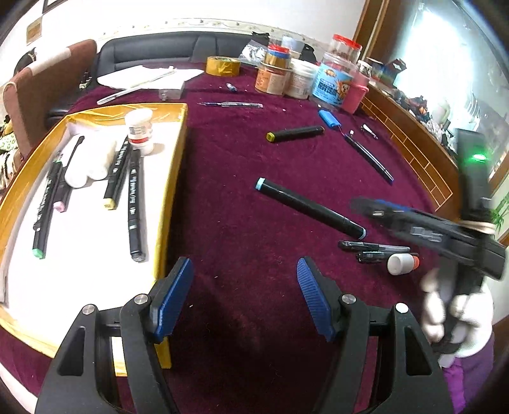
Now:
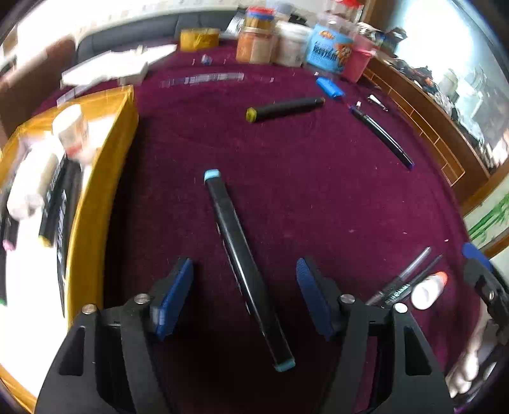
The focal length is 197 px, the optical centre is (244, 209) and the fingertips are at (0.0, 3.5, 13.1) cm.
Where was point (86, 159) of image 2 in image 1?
[148, 150]
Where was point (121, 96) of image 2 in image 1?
[177, 107]
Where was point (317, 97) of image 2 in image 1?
[319, 126]
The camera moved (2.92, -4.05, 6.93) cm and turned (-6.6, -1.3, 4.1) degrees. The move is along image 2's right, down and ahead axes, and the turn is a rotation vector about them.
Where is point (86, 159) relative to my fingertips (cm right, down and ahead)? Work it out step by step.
In image 1: (148, 150)
Lens distortion: too large to triangulate
Estimated depth ≈ 13.9 cm
Right of the camera ≈ -15.2 cm
Down from the camera ≈ -4.8 cm
Offset = (right, down, depth) − fingertips = (-15.2, -4.8, 13.9) − (0.0, 3.5, 13.1) = (-15.2, -8.3, 0.8) cm
Between the fingers? no
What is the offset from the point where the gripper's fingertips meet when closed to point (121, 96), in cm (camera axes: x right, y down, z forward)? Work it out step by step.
In image 1: (177, 107)
Lens distortion: too large to triangulate
Estimated depth ≈ 16.0 cm
Right of the camera ≈ -13.7 cm
Down from the camera ≈ -12.5 cm
Offset = (right, down, depth) − fingertips = (-13.7, -12.5, 16.0) − (0.0, 3.5, 13.1) = (-13.7, -16.0, 2.9) cm
Between the fingers? no
